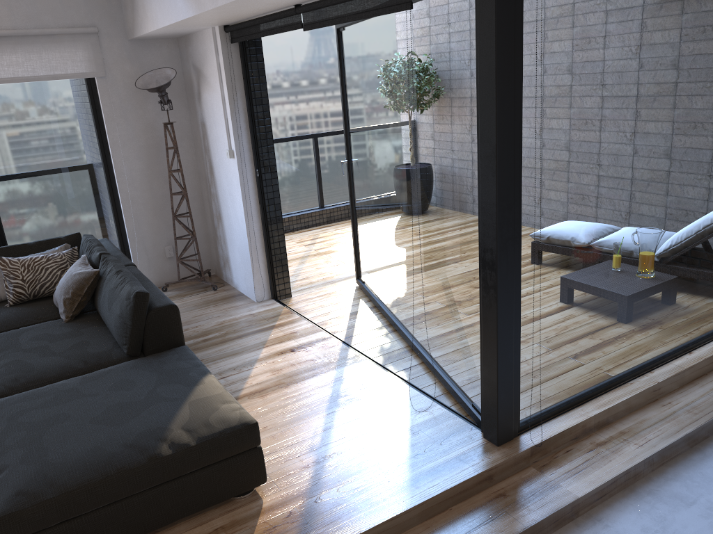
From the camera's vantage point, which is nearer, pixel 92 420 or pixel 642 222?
pixel 92 420

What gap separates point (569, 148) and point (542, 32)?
511 millimetres

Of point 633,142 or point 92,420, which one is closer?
point 92,420

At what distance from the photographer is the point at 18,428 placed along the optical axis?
2595mm

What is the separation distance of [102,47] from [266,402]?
3205mm

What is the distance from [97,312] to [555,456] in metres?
2.85

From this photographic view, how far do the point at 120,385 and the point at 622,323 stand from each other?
251 cm

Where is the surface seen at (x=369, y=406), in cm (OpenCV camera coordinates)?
(7, 69, 326)

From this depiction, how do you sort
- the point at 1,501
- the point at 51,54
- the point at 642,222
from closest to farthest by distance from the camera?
the point at 1,501, the point at 642,222, the point at 51,54

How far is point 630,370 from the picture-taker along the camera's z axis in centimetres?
334

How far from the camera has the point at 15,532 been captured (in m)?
2.13

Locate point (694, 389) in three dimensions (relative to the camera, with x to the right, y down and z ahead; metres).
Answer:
(1.84, 0.62, 3.36)

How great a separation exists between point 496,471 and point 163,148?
153 inches

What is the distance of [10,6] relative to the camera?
174 inches

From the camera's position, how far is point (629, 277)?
3134 mm

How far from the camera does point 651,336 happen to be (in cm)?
337

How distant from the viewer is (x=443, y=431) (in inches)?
118

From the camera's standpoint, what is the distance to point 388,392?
339 centimetres

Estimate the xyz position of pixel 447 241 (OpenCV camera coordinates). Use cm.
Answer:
(46, -18, 312)

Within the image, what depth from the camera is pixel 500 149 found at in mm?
2417

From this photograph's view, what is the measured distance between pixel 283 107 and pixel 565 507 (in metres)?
41.0

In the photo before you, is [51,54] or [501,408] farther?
[51,54]

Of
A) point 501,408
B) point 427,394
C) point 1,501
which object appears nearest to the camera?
point 1,501
